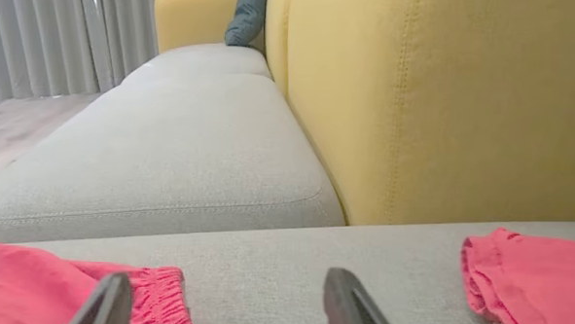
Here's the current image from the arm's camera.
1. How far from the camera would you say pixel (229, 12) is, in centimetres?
Roughly 271.5 centimetres.
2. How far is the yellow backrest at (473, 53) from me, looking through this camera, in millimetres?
It's about 536 millimetres away.
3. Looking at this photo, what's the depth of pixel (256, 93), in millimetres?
Depth: 1242 millimetres.
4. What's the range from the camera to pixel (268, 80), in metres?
It's 1.540 metres away.
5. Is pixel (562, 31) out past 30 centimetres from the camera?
yes
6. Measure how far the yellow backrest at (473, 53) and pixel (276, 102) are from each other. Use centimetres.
Looks like 69.5 centimetres.
